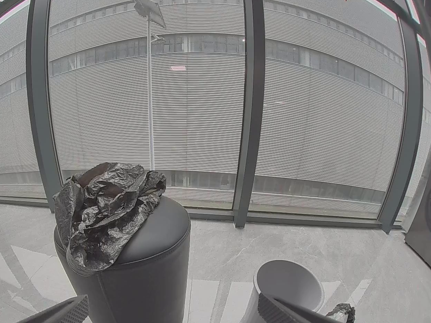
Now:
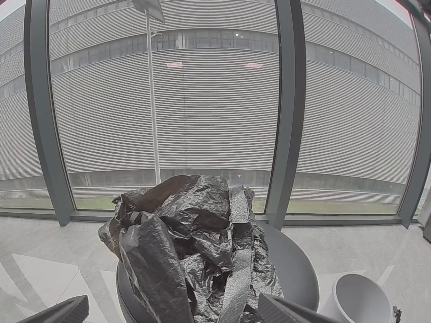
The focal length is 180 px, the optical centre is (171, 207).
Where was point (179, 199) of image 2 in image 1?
[98, 177]
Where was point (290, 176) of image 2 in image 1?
[250, 174]
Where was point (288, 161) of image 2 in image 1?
[247, 159]
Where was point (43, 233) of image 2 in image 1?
[37, 218]
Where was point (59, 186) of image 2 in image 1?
[52, 179]
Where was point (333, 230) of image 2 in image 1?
[299, 229]
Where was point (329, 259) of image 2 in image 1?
[287, 254]
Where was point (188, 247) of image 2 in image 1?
[89, 200]
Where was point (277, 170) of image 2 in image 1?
[240, 168]
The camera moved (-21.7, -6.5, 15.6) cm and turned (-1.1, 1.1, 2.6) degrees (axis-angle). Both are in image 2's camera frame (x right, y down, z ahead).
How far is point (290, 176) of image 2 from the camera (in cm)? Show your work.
In image 1: (250, 174)
Lens distortion: too large to triangulate
Depth: about 86.7 cm
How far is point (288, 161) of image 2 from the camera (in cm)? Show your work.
In image 1: (247, 159)
Lens distortion: too large to triangulate
Depth: about 83.3 cm
